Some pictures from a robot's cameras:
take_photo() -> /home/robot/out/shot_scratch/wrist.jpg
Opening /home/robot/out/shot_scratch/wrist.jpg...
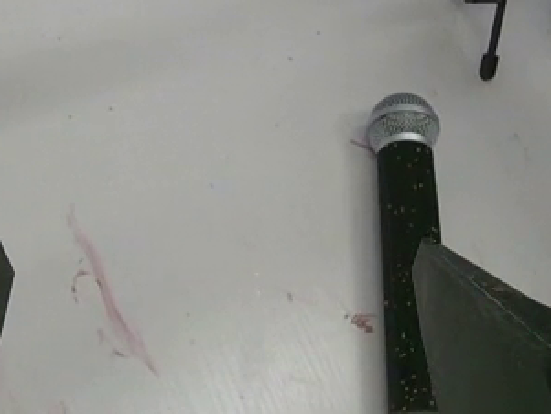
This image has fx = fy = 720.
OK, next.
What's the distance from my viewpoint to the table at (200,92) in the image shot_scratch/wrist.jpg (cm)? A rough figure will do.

51 centimeters, roughly.

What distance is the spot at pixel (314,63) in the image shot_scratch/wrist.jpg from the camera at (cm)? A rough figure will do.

56 centimeters or so.

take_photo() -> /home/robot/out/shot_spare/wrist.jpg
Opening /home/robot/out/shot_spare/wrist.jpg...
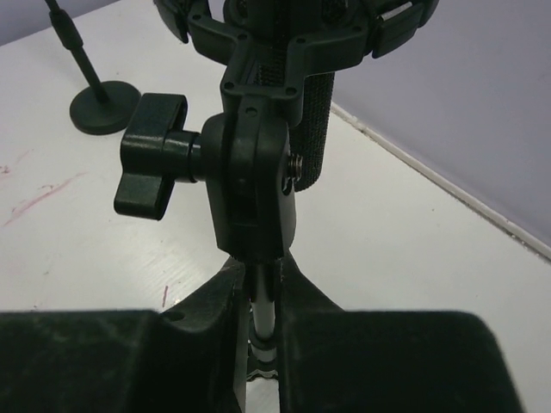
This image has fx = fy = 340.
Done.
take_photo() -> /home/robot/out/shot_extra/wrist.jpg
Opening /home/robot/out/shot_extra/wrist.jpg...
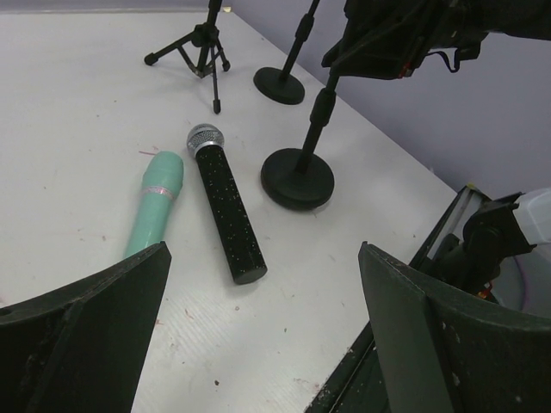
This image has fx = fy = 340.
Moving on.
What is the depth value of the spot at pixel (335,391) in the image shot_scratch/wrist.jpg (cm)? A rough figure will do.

43 centimeters.

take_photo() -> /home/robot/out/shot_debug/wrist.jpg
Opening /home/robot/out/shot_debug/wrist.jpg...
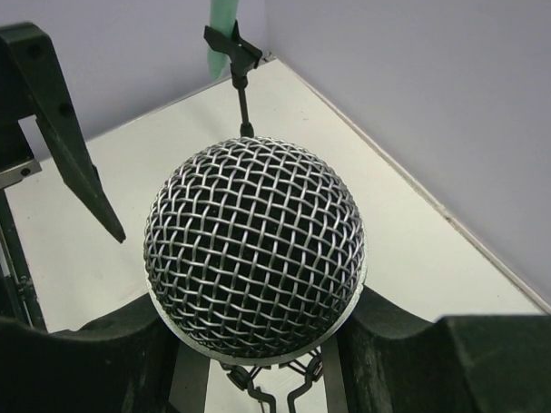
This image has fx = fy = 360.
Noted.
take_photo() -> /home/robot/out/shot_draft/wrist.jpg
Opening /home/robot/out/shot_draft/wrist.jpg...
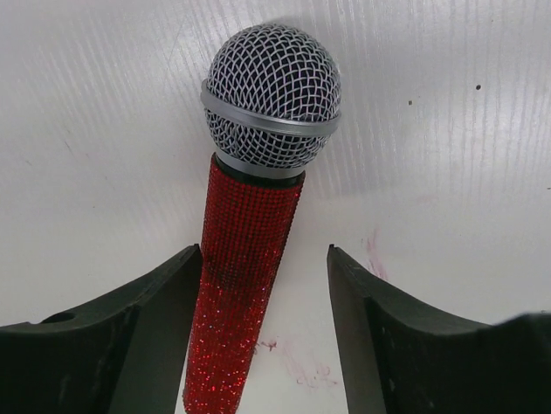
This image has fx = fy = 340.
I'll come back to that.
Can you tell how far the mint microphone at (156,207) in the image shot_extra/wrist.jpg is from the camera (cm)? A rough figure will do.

The mint microphone at (156,207) in the image shot_extra/wrist.jpg sits about 36 centimeters away.

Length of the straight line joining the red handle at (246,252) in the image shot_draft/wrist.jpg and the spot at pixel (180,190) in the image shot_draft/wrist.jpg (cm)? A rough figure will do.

About 6 centimeters apart.

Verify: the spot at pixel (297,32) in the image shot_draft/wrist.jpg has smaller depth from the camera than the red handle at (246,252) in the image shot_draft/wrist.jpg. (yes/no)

Yes

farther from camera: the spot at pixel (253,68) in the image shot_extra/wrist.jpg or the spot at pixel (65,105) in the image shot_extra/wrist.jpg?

The farther one is the spot at pixel (253,68) in the image shot_extra/wrist.jpg.

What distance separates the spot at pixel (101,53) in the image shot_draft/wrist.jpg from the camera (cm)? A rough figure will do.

The camera is 15 centimeters from the spot at pixel (101,53) in the image shot_draft/wrist.jpg.

